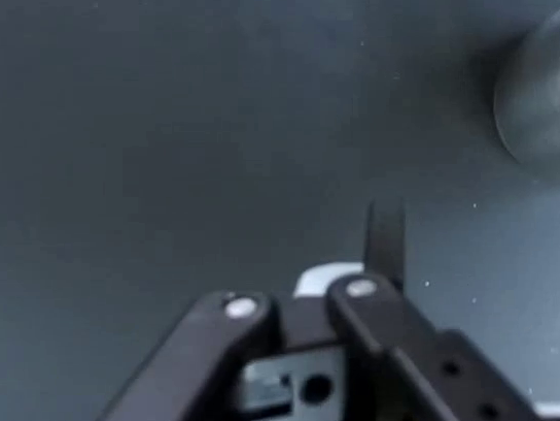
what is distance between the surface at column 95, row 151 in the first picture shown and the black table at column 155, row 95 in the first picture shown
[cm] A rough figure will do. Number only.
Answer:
5
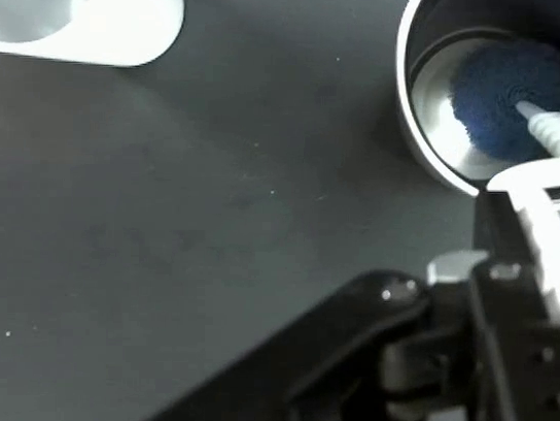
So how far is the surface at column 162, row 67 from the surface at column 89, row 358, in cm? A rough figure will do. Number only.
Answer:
18
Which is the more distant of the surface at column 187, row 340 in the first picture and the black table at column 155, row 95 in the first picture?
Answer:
black table at column 155, row 95 in the first picture
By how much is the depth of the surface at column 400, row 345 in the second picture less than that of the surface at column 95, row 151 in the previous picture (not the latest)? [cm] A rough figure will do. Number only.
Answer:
39
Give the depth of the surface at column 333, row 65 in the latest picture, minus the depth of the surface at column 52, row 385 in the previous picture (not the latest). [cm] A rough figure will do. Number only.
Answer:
-8
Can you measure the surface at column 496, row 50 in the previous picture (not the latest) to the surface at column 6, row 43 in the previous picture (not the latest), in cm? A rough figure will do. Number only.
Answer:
31
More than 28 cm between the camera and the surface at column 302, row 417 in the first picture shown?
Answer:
no
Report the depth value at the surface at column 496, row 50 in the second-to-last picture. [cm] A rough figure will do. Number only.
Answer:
44
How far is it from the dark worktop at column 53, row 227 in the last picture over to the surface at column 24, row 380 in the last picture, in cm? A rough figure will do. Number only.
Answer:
10
